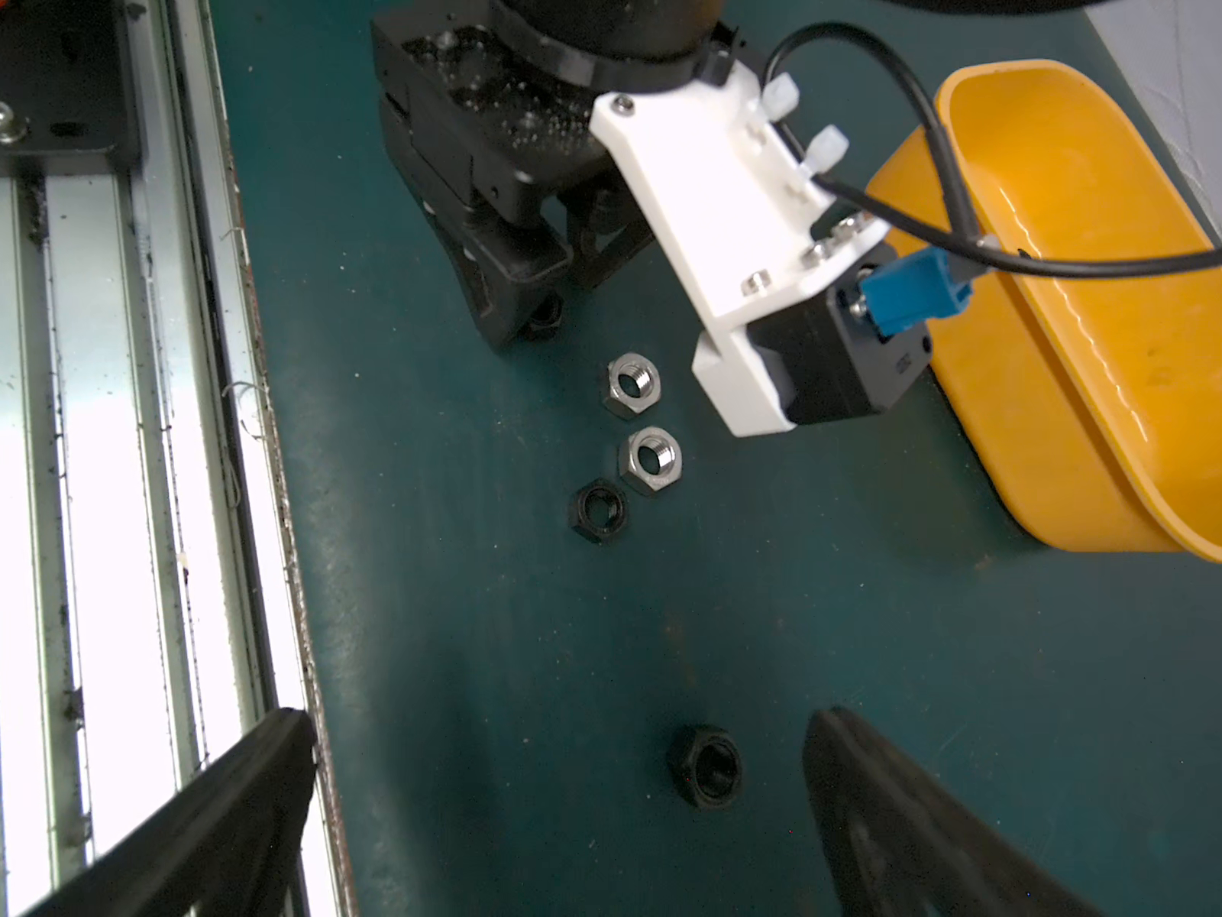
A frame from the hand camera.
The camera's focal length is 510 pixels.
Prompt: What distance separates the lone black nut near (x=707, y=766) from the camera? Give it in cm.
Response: Looks like 19.4 cm.

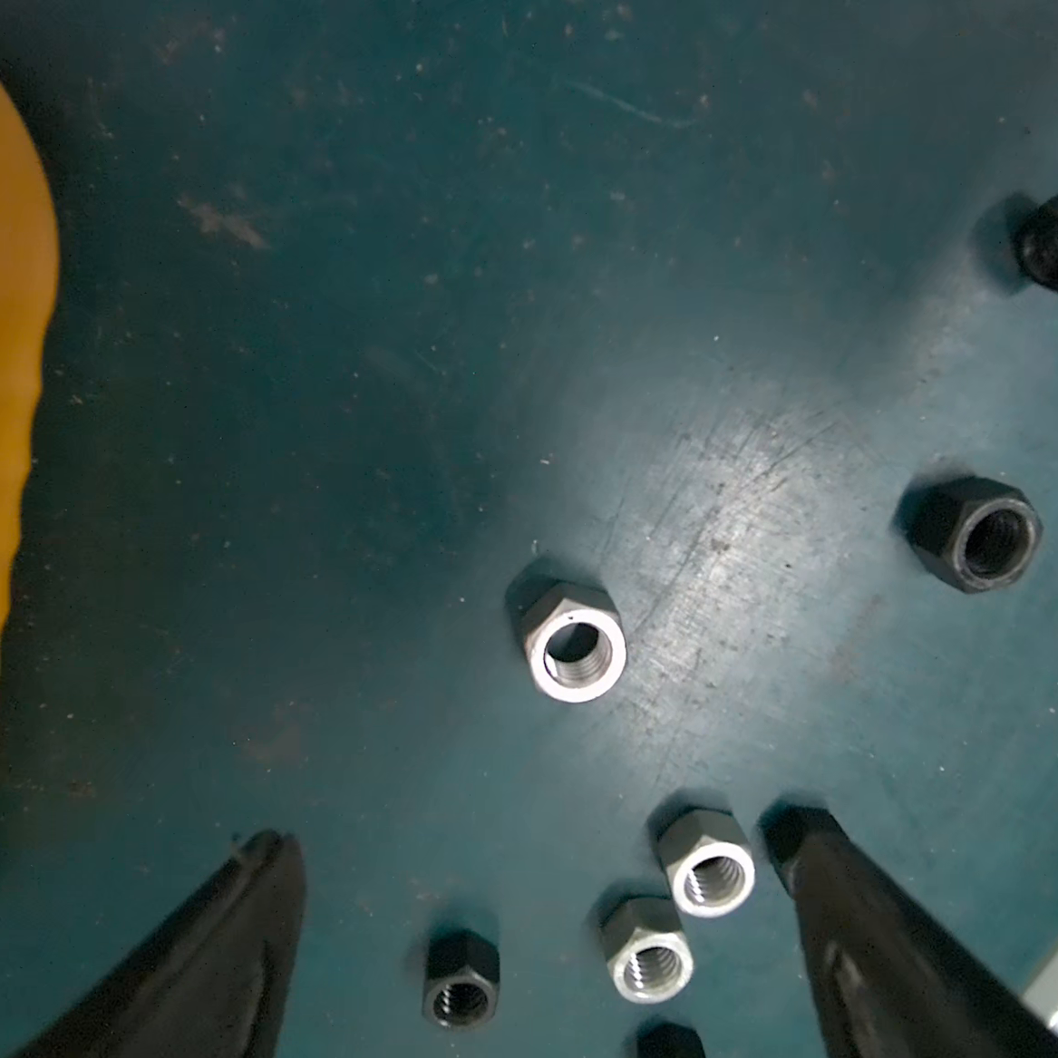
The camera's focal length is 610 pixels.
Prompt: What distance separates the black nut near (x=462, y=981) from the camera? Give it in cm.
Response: Looks like 16.7 cm.

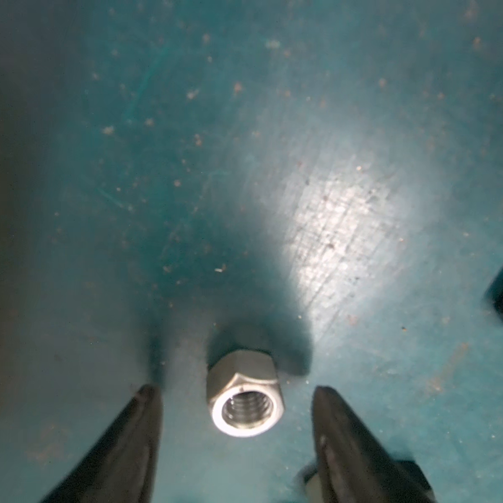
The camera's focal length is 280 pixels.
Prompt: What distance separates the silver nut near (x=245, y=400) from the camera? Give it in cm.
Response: Looks like 9.4 cm.

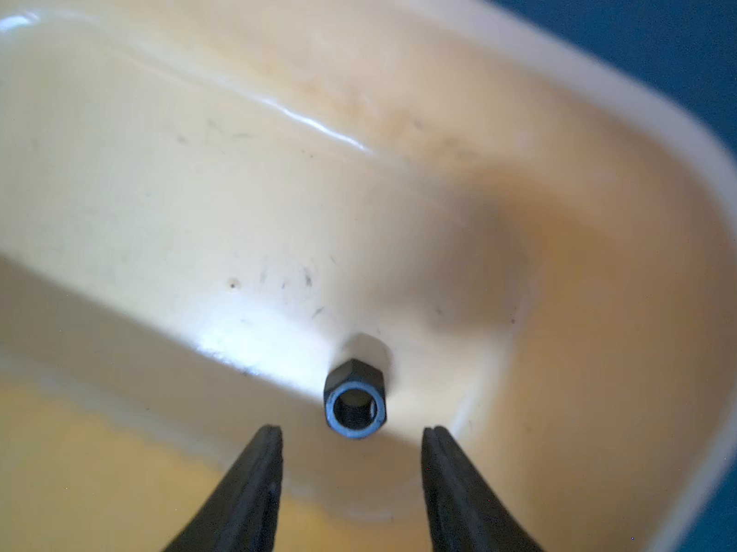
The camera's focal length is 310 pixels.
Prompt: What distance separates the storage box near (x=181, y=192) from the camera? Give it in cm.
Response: Looks like 12.2 cm.

